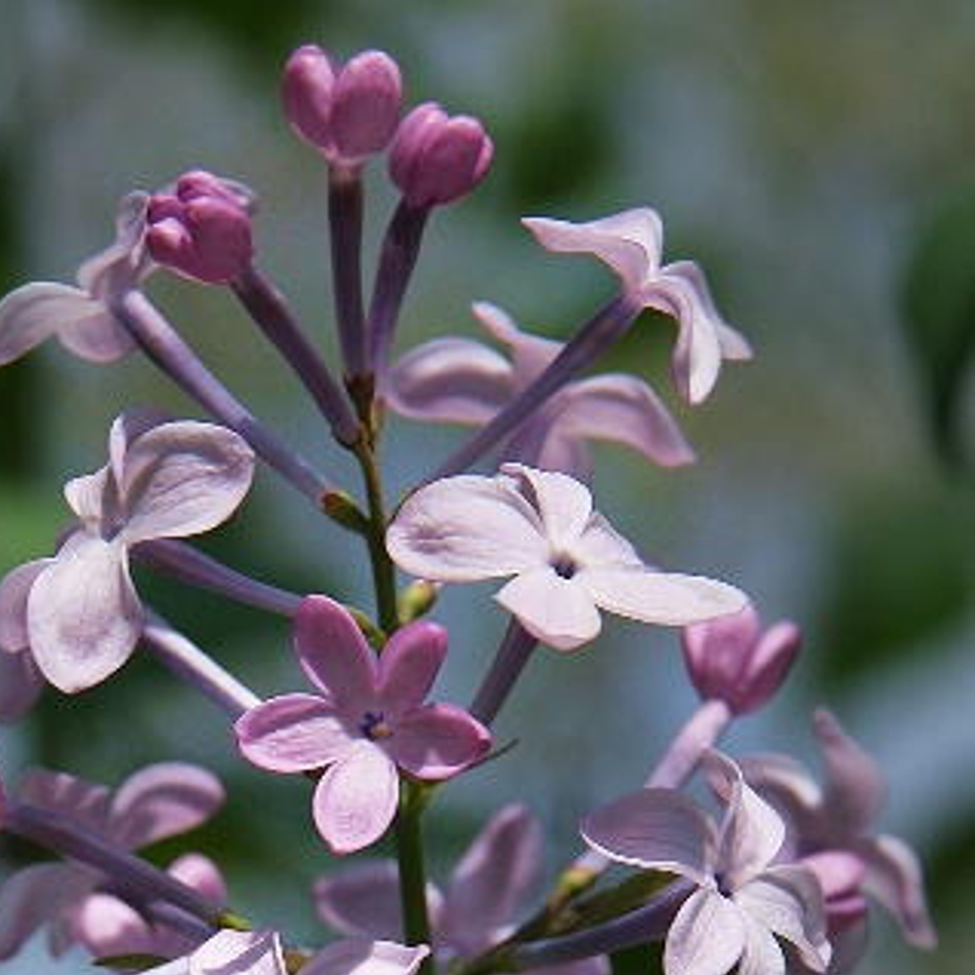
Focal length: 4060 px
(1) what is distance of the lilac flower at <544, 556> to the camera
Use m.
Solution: It's about 0.226 meters away.
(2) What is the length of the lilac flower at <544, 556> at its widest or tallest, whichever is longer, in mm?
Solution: 19 millimeters.
